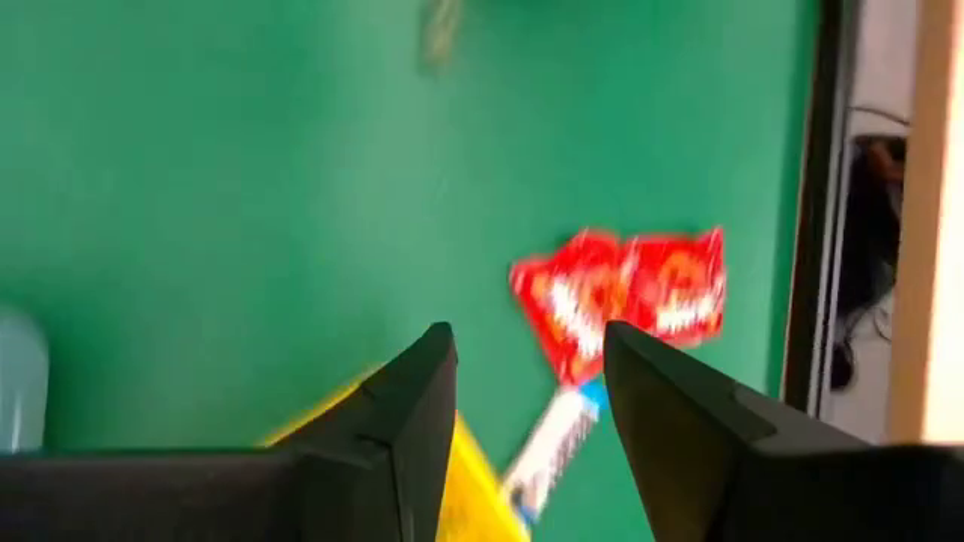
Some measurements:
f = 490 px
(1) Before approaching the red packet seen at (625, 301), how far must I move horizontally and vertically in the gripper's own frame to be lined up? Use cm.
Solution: right 7.7 cm; down 6.6 cm
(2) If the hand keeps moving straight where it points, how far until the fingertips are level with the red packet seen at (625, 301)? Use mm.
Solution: 174 mm
